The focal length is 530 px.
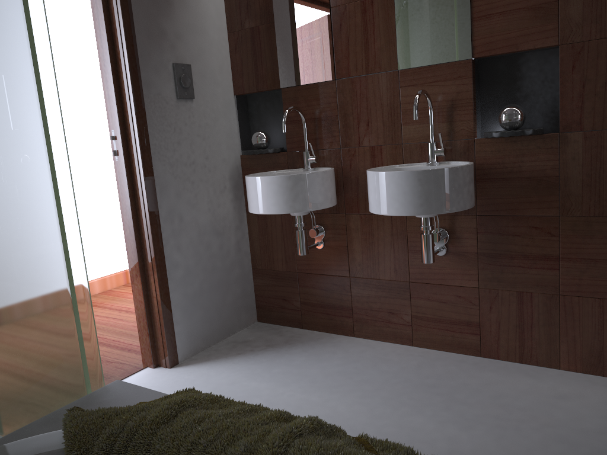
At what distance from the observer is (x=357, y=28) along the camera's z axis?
2.35 metres

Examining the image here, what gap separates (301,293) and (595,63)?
1689 millimetres

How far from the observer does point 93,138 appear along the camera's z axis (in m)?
3.89

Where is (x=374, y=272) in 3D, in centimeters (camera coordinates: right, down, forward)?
(34, 22, 253)

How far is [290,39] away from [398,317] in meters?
1.44

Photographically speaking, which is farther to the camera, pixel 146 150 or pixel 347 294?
pixel 347 294

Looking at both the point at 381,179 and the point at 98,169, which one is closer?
the point at 381,179

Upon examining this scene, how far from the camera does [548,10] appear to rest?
6.32 ft

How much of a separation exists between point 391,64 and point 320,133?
48 cm

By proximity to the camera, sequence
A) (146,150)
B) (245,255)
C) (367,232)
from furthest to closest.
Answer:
1. (245,255)
2. (367,232)
3. (146,150)

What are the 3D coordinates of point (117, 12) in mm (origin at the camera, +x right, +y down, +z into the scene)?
(-788, -908, 2222)

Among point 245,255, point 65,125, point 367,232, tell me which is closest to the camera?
point 367,232

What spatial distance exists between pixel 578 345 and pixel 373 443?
152cm

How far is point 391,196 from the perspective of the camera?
1958 mm

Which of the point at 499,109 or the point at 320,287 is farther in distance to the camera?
the point at 320,287

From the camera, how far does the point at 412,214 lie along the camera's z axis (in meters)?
1.93

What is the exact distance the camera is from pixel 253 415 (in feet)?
3.40

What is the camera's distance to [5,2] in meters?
1.10

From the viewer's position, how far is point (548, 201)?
6.71 ft

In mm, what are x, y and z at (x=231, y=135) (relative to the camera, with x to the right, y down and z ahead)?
(-383, -488, 2799)

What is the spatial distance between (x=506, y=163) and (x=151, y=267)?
5.26ft

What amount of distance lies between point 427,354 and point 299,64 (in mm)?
1495

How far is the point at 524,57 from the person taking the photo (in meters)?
2.10
